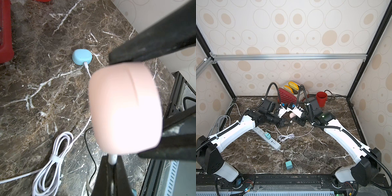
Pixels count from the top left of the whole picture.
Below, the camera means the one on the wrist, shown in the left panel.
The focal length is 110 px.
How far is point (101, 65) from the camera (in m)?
0.383
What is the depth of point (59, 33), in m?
0.339
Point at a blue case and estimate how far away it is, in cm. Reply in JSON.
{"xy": [81, 57], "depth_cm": 32.3}
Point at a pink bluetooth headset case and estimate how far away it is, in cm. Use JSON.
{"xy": [125, 109], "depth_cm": 4.0}
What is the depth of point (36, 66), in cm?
28.3
